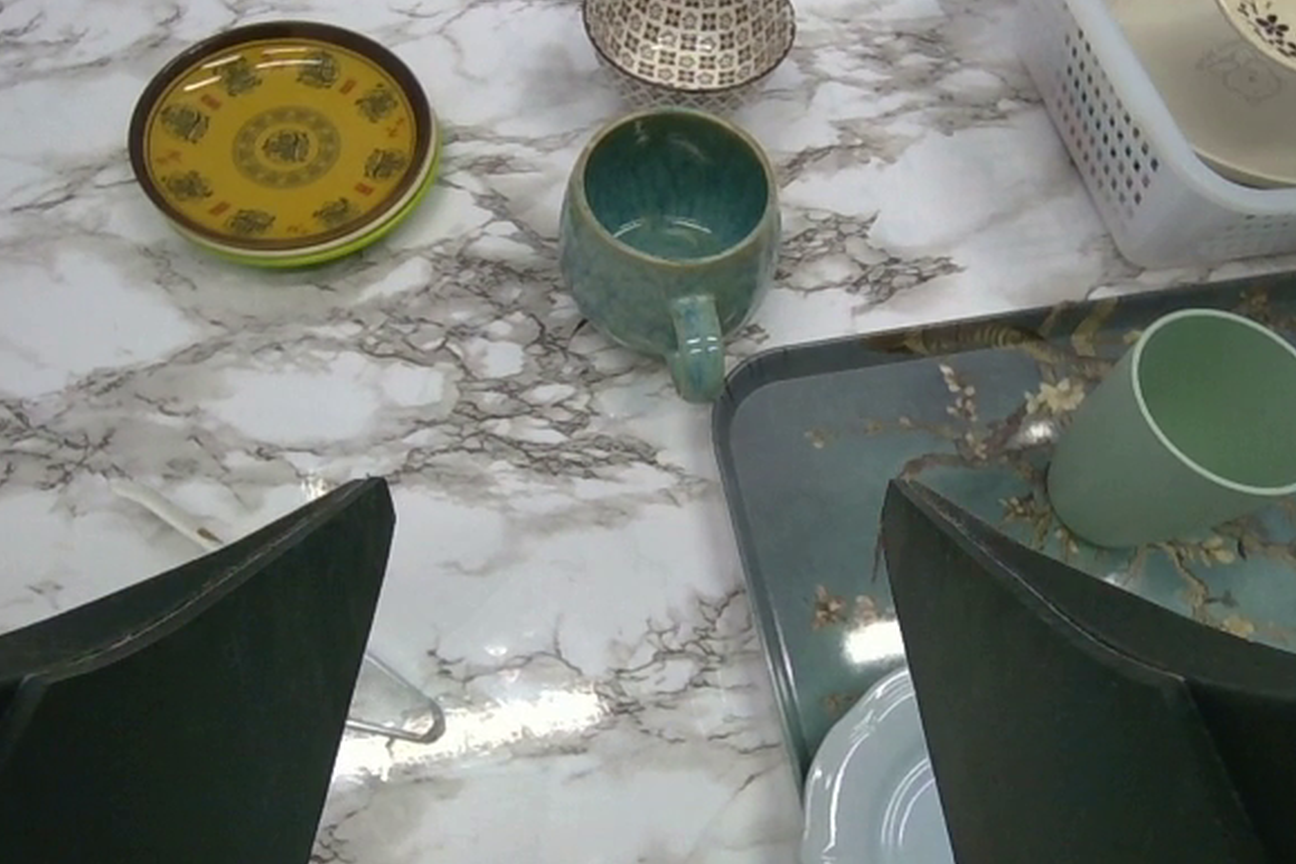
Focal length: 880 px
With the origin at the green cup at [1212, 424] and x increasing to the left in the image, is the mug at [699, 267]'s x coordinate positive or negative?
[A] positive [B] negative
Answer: A
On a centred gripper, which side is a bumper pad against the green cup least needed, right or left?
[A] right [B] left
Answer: B
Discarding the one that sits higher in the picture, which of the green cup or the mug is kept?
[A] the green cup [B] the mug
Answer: A
